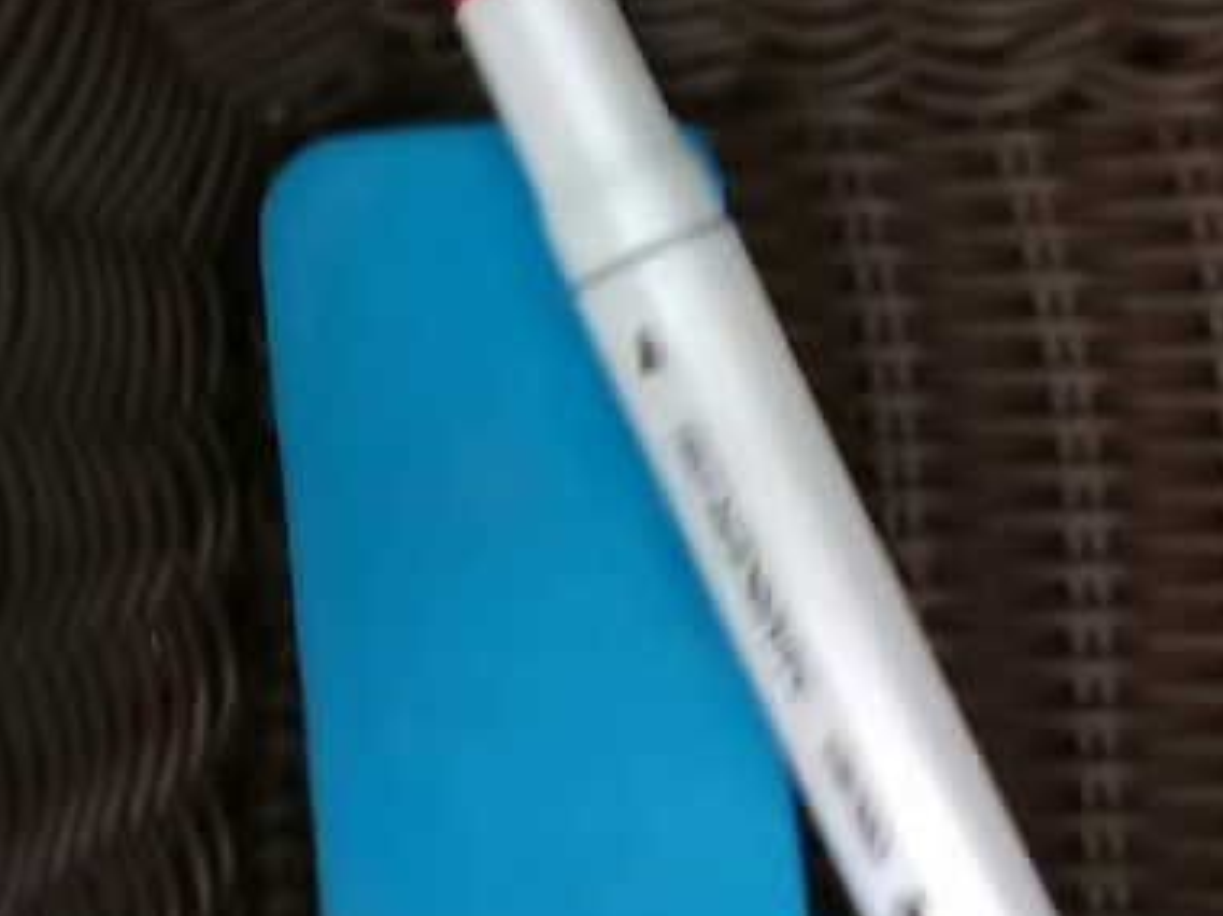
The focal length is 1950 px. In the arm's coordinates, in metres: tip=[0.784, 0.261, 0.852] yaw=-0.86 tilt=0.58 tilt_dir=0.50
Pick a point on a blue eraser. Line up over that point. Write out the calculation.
Blue eraser: pixel (469, 659)
Spot straight below the gripper: (469, 643)
Error right in the image ≈ 0.000 m
Error up in the image ≈ -0.001 m
Image right, in the arm's axes = (cos(yaw), sin(yaw)) = (cos(-0.86), sin(-0.86)) = (0.652, -0.758)
Image up, in the arm's axes = (-sin(yaw), cos(yaw)) = (0.758, 0.652)
Move = error right · image right + error up · image up = 0.000 · (0.652, -0.758) + (-0.001) · (0.758, 0.652) = (-0.001, -0.001) m
Target = tip + move = (0.784, 0.261) + (-0.001, -0.001) = (0.783, 0.260) m
Distance to move = √((-0.001)² + (-0.001)²) = 0.001 m
Lined up before the move (within 0.02 m)? 0.001 < 0.02, so yes
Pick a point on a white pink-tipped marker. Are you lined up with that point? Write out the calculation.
White pink-tipped marker: pixel (730, 469)
Spot straight below the gripper: (469, 643)
Error right in the image ≈ 0.030 m
Error up in the image ≈ 0.021 m
Image right, in the arm's axes = (cos(yaw), sin(yaw)) = (cos(-0.86), sin(-0.86)) = (0.652, -0.758)
Image up, in the arm's axes = (-sin(yaw), cos(yaw)) = (0.758, 0.652)
Move = error right · image right + error up · image up = 0.030 · (0.652, -0.758) + 0.021 · (0.758, 0.652) = (0.035, -0.009) m
Target = tip + move = (0.784, 0.261) + (0.035, -0.009) = (0.819, 0.252) m
Distance to move = √(0.035² + (-0.009)²) = 0.036 m
Lined up (within 0.02 m)? 0.036 ≥ 0.02, so no
